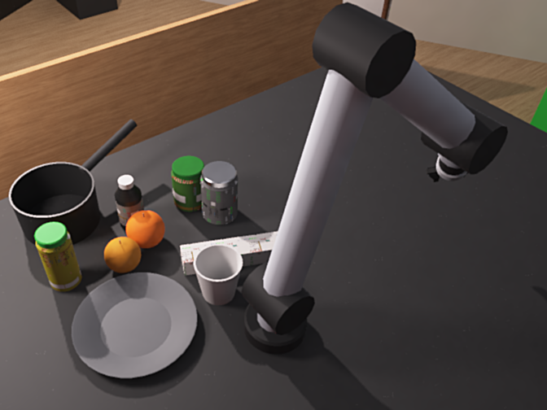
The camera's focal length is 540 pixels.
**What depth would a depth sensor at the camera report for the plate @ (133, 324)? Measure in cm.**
98.4

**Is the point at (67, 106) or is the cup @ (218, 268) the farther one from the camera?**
point at (67, 106)

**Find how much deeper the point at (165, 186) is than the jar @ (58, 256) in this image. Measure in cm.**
30.7

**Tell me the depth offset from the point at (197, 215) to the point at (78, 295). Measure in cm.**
-17.6

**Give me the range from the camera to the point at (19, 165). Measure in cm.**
139.5

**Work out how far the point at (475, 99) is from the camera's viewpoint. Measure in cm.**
160.9

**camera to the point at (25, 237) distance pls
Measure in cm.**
112.7

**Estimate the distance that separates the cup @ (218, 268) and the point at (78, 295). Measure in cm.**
27.4

